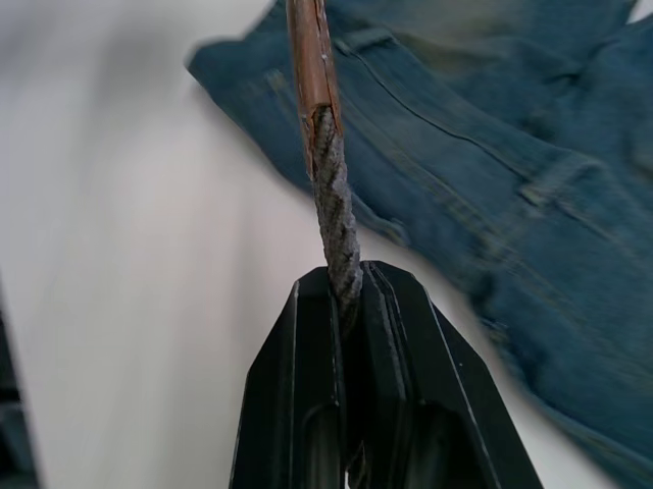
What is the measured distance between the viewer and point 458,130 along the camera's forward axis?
0.260 meters

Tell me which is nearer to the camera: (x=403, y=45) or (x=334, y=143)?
(x=334, y=143)

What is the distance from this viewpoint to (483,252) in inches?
8.59

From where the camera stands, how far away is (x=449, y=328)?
2.60 inches

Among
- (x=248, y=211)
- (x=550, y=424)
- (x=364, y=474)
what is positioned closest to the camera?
(x=364, y=474)

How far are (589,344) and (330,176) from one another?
0.195 m

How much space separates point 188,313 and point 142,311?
2.7 cm

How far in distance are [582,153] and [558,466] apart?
184 mm

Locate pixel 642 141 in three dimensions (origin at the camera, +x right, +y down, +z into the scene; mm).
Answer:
(209, -65, 258)

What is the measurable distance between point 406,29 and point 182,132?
187 millimetres

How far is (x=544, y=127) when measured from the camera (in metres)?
0.263

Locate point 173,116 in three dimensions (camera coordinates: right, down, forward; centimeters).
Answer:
(-10.9, -8.9, 28.6)

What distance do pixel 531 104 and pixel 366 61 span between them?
11.9 centimetres

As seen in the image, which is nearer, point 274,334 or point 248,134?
point 274,334

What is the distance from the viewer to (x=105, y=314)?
0.731 feet

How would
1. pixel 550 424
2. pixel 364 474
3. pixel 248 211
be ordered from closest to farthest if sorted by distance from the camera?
pixel 364 474, pixel 550 424, pixel 248 211

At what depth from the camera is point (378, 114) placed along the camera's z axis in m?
0.267

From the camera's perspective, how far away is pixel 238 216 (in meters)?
0.247

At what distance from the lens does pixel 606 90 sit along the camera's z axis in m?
0.278

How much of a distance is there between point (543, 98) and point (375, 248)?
0.562ft

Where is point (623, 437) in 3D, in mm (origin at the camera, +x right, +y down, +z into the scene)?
(141, 93, 184)

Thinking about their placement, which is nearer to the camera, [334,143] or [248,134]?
[334,143]

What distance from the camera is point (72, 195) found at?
0.856ft
